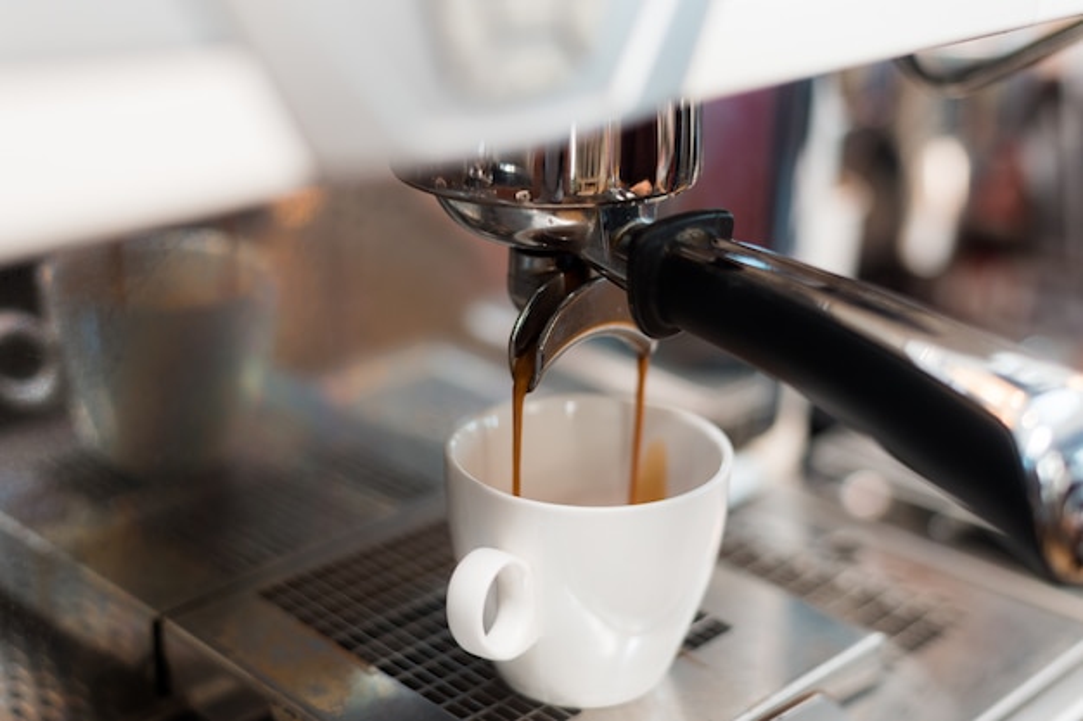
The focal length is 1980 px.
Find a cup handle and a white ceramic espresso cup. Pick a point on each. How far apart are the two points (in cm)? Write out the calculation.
Cup handle: pixel (507, 611), depth ≈ 43.8 cm
White ceramic espresso cup: pixel (582, 545), depth ≈ 43.3 cm
Offset across the image ≈ 2.2 cm
Depth offset = 43.8 − 43.3 = 0.5 cm
Distance = √(offset across the image² + depth offset²) = √(2.2² + 0.5²) = 2.3 cm
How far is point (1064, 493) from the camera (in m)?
0.332
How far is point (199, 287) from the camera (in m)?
0.498
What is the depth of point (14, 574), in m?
0.467
